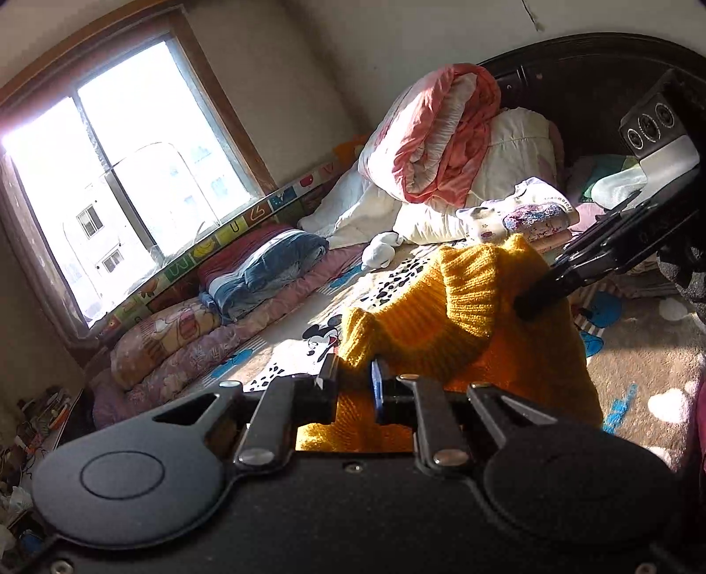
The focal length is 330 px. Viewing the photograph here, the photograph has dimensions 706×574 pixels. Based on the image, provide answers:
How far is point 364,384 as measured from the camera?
13.6 centimetres

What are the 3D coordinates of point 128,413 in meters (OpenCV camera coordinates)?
(-0.974, 0.552, 1.090)

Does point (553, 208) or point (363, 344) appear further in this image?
point (553, 208)

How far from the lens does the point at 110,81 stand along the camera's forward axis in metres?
1.249

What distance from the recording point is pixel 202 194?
1.629 meters

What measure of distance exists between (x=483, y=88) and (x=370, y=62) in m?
0.934

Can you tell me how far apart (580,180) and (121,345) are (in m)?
1.959

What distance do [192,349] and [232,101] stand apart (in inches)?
53.09

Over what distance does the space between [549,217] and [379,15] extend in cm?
149.9

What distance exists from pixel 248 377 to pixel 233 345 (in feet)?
0.871

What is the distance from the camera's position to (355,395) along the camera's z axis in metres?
0.136

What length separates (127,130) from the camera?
137.8 centimetres

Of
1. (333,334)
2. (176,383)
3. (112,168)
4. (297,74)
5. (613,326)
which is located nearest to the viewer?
(613,326)

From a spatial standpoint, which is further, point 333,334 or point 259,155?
point 259,155

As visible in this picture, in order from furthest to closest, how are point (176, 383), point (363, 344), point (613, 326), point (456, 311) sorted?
point (176, 383) > point (613, 326) > point (456, 311) > point (363, 344)

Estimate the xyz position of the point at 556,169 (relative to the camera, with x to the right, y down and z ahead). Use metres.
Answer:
(0.657, -0.376, 0.882)

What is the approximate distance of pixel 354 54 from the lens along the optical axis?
5.234ft

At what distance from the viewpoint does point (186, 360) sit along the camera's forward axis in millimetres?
1204

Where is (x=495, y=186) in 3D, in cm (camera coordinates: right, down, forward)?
(43.3, -30.4, 92.1)

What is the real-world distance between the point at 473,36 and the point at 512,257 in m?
1.409

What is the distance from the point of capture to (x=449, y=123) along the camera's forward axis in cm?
96.7

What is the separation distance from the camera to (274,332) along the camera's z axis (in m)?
1.220

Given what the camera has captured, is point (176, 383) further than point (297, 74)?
No
